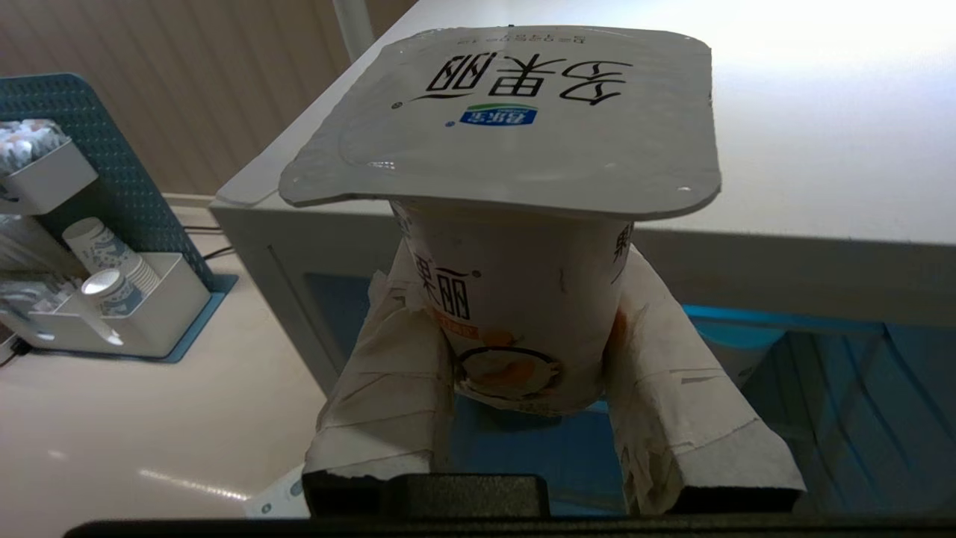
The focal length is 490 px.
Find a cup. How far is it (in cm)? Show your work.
Pixel: (107, 288)
Edge pixels: (93, 275), (131, 312)
Apparent size = √((131 − 93)² + (312 − 275)²) = 53 px
Actual size ≈ 7.4 cm
Depth = focal length × actual size ÷ apparent size = 490 × 7.4 ÷ 53 = 68.4 cm
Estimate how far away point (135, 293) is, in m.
0.737
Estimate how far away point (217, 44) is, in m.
0.795
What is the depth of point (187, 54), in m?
0.821
